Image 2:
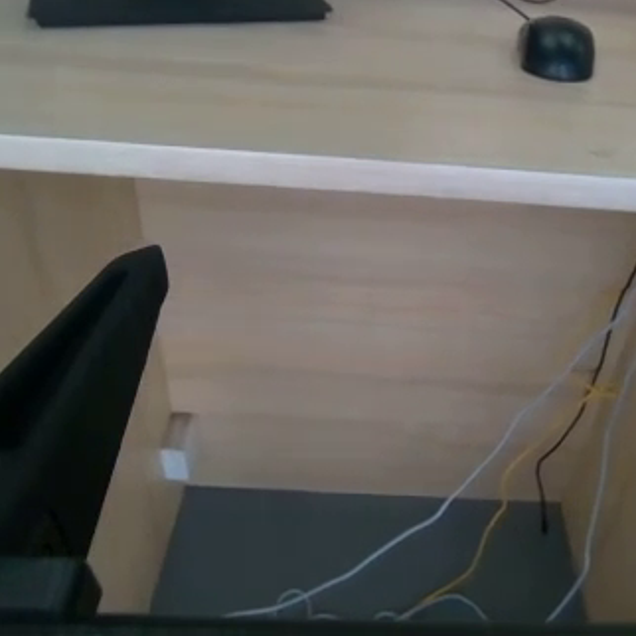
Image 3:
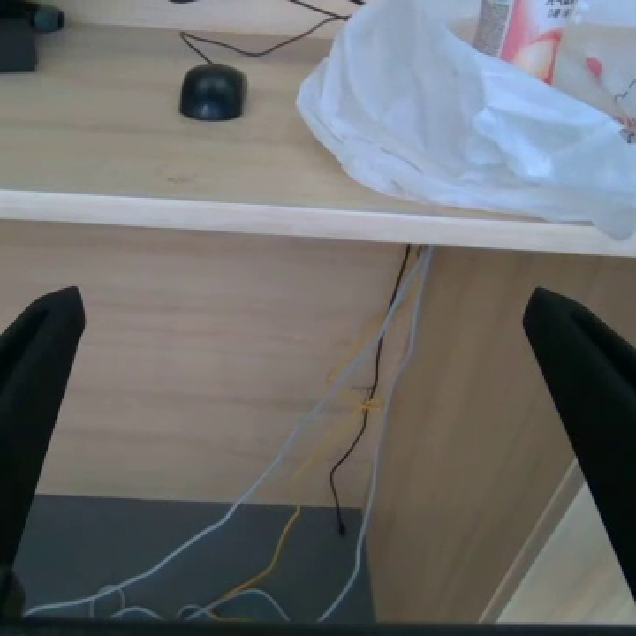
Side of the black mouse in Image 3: left.
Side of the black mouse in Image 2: right.
